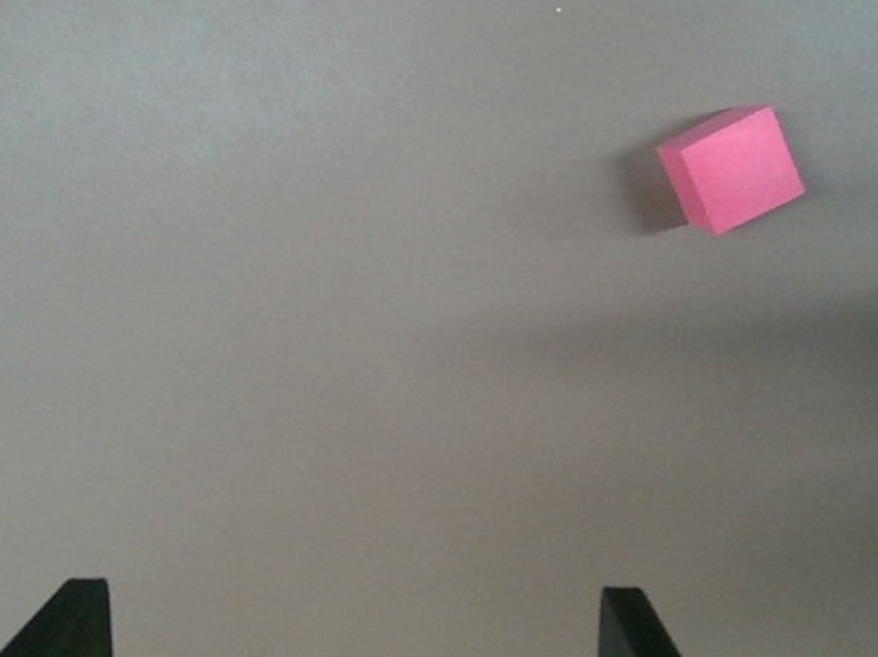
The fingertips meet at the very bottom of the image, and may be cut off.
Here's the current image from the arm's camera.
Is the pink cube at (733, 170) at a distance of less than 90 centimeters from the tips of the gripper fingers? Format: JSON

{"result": true}

